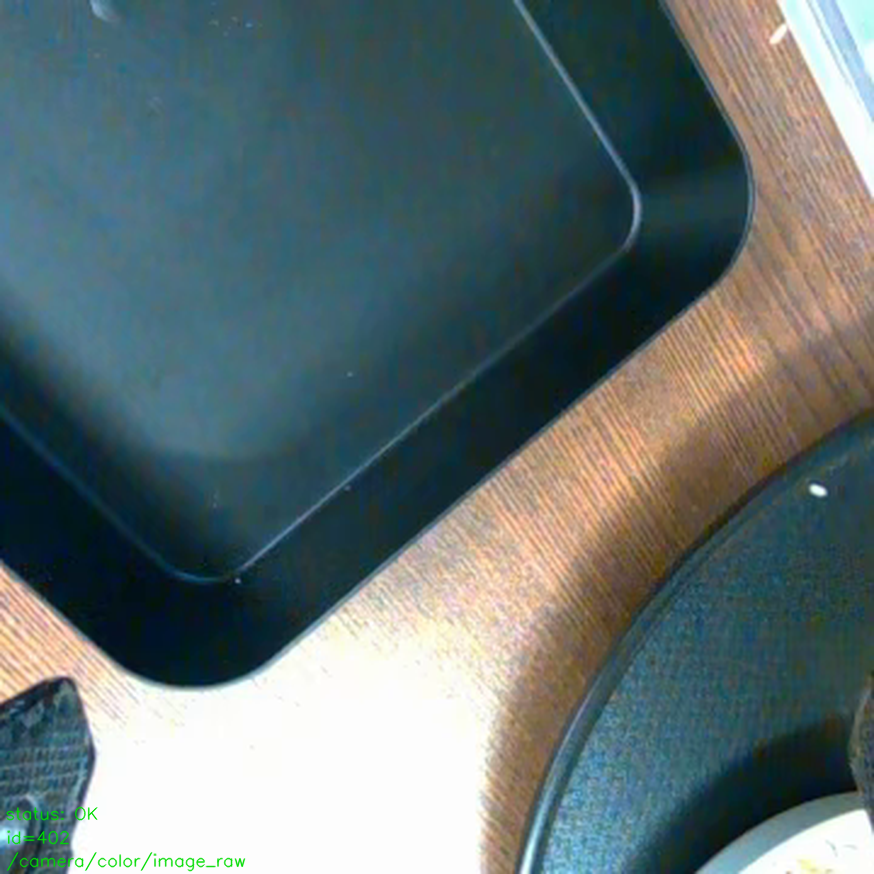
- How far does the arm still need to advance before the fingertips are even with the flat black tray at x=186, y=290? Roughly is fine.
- 13 cm
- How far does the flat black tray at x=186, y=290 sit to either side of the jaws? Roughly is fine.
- Left by 7 cm
